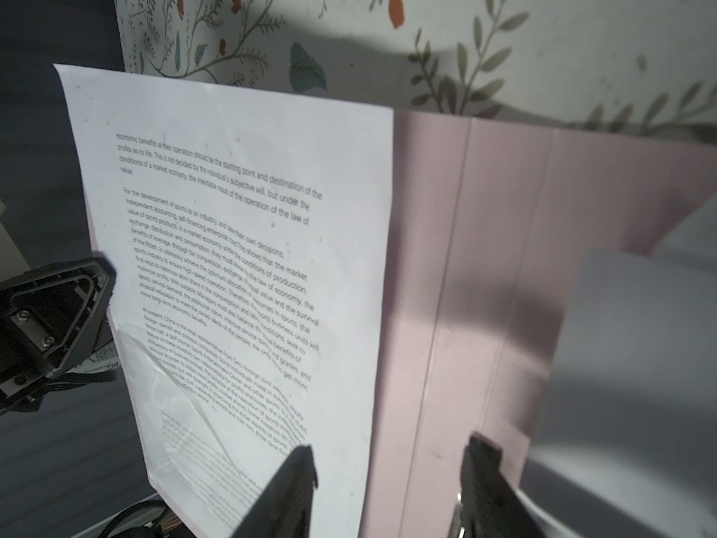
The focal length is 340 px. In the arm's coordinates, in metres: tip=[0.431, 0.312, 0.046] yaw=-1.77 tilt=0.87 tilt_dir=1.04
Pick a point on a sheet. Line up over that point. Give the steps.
Sheet: pixel (237, 184)
Spot straight below the gripper: (443, 423)
Offset right in the picture: about -0.095 m
Offset up in the picture: about 0.072 m
Picture right, in the arm's axes = (cos(yaw), sin(yaw)) = (cos(-1.77), sin(-1.77)) = (-0.198, -0.980)
Picture up, in the arm's axes = (-sin(yaw), cos(yaw)) = (0.980, -0.198)
Move = offset right * picture right + offset up * picture up = -0.095 * (-0.198, -0.980) + 0.072 * (0.980, -0.198) = (0.089, 0.079) m
Target = tip + move = (0.431, 0.312) + (0.089, 0.079) = (0.520, 0.391) m
Length of the move = sqrt(0.089^2 + 0.079^2) = 0.119 m
Lined up already (within 0.02 m)? 0.119 >= 0.02, so no
